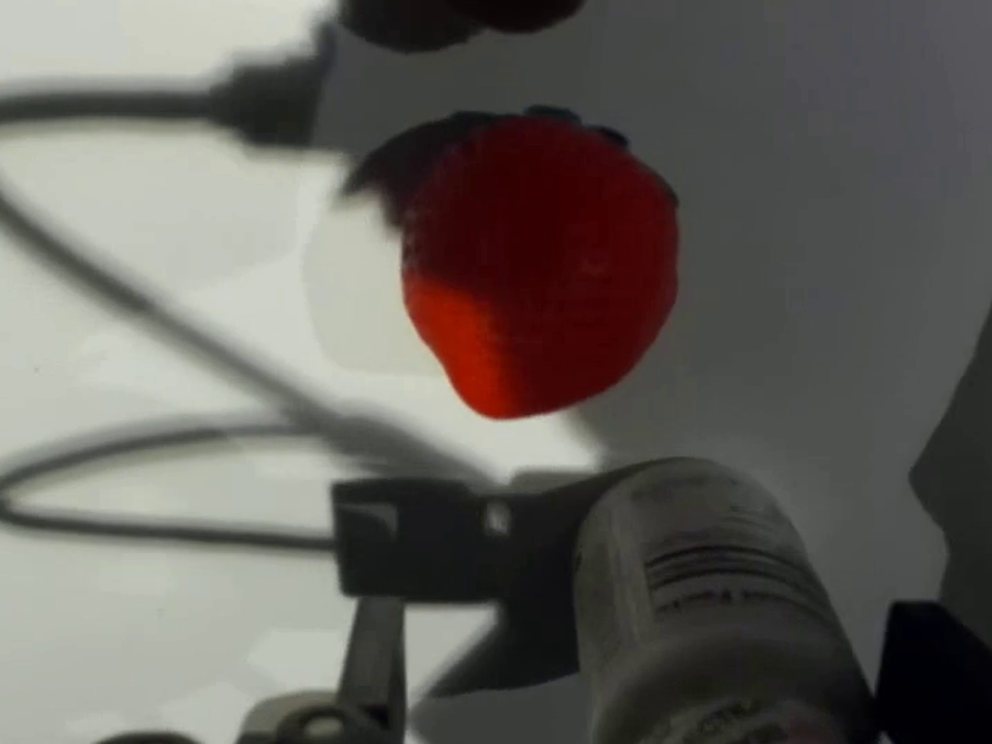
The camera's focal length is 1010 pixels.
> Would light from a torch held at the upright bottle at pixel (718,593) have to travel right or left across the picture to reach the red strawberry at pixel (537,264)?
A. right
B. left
B.
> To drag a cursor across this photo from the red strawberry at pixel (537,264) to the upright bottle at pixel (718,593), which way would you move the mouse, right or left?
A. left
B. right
B.
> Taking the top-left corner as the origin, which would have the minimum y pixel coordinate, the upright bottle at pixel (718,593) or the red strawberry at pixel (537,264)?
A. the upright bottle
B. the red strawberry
B.
